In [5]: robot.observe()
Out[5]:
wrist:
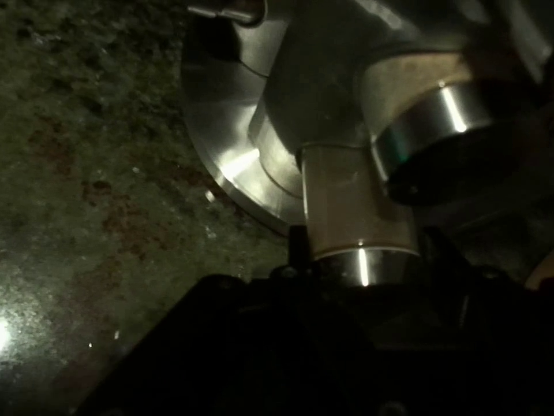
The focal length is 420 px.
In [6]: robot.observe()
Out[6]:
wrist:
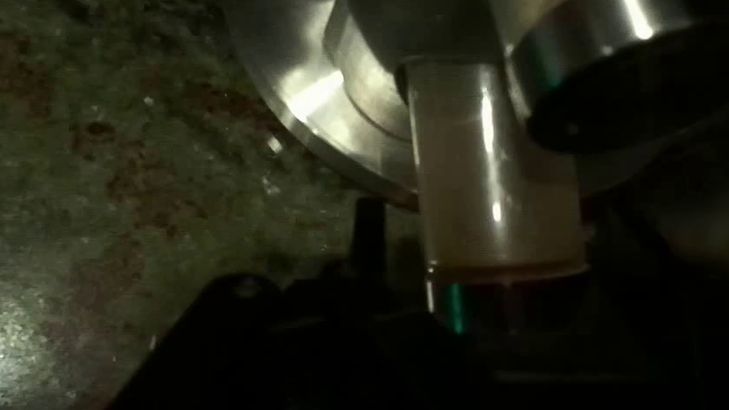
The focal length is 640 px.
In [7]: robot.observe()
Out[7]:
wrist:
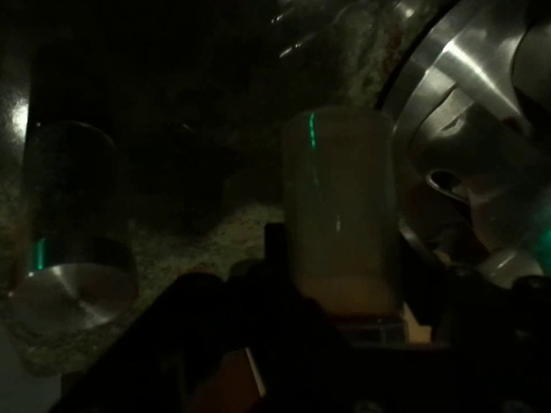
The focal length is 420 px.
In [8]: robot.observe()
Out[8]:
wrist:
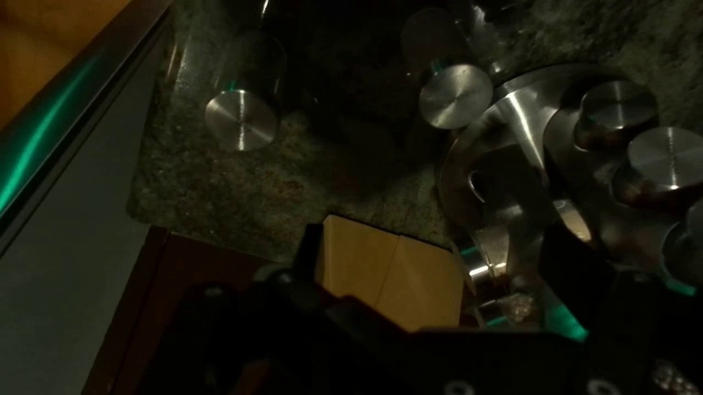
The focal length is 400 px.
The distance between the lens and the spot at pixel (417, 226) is 448 mm.
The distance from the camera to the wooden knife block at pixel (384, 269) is 424 mm.
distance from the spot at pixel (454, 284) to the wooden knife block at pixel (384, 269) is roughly 99 mm
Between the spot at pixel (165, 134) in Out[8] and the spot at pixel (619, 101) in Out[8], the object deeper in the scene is the spot at pixel (165, 134) in Out[8].
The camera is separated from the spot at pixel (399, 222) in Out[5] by 148 mm.
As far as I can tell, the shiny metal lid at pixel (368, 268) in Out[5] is 140 mm from the camera.
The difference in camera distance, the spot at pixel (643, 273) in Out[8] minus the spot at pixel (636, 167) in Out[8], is -113 mm.
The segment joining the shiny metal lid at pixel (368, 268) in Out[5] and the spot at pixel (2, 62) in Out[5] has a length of 220 mm.
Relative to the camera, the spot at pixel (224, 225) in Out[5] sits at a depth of 231 mm.
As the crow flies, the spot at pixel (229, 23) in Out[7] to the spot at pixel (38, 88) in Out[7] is 89 mm.
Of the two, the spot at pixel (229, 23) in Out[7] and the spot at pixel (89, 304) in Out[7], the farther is the spot at pixel (229, 23) in Out[7].
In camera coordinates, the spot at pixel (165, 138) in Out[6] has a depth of 223 mm.
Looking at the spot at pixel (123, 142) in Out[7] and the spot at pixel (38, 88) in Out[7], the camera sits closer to the spot at pixel (38, 88) in Out[7].
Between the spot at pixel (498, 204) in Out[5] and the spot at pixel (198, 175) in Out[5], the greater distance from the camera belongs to the spot at pixel (498, 204) in Out[5].
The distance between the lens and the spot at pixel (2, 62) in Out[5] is 228 mm.
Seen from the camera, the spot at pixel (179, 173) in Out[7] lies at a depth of 238 mm.
